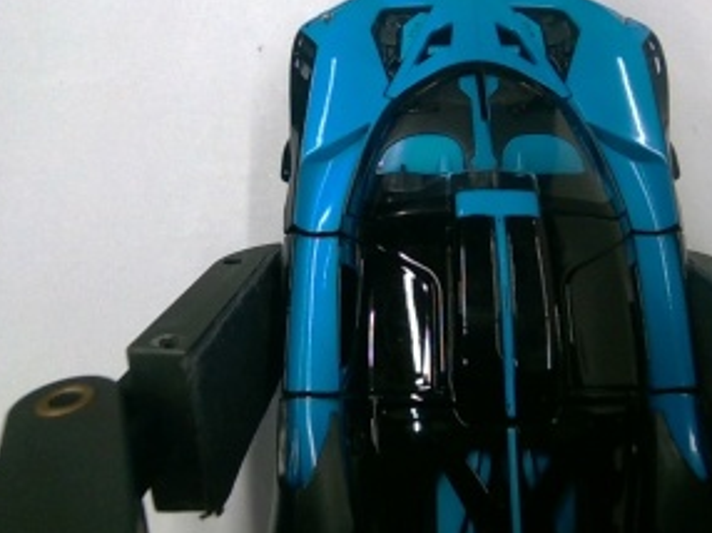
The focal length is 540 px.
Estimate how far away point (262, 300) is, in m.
0.077
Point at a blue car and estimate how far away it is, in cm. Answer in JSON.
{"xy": [491, 414], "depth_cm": 6.7}
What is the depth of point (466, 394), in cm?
6.8
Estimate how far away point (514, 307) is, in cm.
7.1
